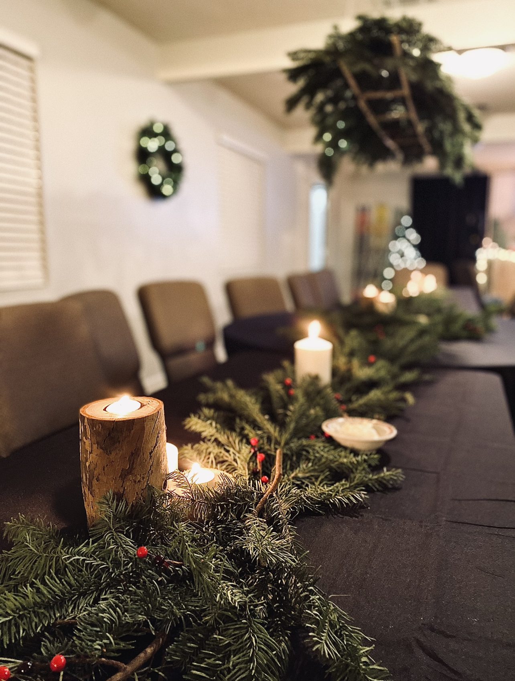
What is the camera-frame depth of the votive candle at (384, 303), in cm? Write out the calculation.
Edges: (384, 290), (384, 313)
Actual span across the view ≈ 8.6 cm
Span in the image = 313 − 290 = 23 px
Focal length ≈ 520 px
Depth = focal length × actual span / span in the image = 520 × 8.6 / 23 = 194.4 cm
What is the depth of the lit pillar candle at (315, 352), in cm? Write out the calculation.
Edges: (314, 319), (312, 375)
Actual span across the view ≈ 11.2 cm
Span in the image = √((314 − 312)² + (375 − 319)²) = 56 px
Depth = focal length × actual span / span in the image = 520 × 11.2 / 56 = 104.0 cm
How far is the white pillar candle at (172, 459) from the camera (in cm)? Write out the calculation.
Edges: (169, 442), (172, 472)
Actual span across the view ≈ 3.8 cm
Span in the image = √((172 − 169)² + (472 − 442)²) = 30 px
Depth = focal length × actual span / span in the image = 520 × 3.8 / 30 = 65.9 cm
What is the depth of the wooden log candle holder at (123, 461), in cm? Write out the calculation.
Edges: (91, 402), (91, 525)
Actual span across the view ≈ 12.8 cm
Span in the image = 525 − 402 = 123 px
Depth = focal length × actual span / span in the image = 520 × 12.8 / 123 = 54.1 cm
